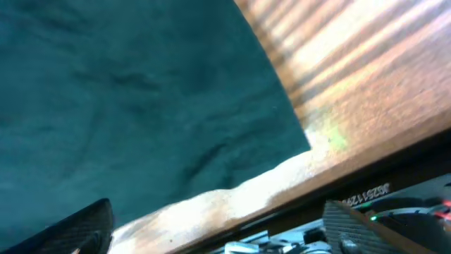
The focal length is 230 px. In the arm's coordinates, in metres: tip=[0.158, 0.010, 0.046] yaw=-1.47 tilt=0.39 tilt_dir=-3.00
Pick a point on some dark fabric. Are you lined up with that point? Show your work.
Dark fabric: pixel (148, 118)
Where the gripper would land: (222, 109)
Gap right in the picture ≈ -0.047 m
Gap up in the picture ≈ -0.010 m
Picture right, in the arm's axes = (cos(yaw), sin(yaw)) = (cos(-1.47), sin(-1.47)) = (0.101, -0.995)
Picture up, in the arm's axes = (-sin(yaw), cos(yaw)) = (0.995, 0.101)
Move = gap right × picture right + gap up × picture up = -0.047 × (0.101, -0.995) + (-0.010) × (0.995, 0.101) = (-0.015, 0.046) m
New position = tip + move = (0.158, 0.010) + (-0.015, 0.046) = (0.143, 0.056) m
Length of the move = √((-0.015)² + 0.046²) = 0.048 m
Lined up (within 0.02 m)? 0.048 ≥ 0.02, so no
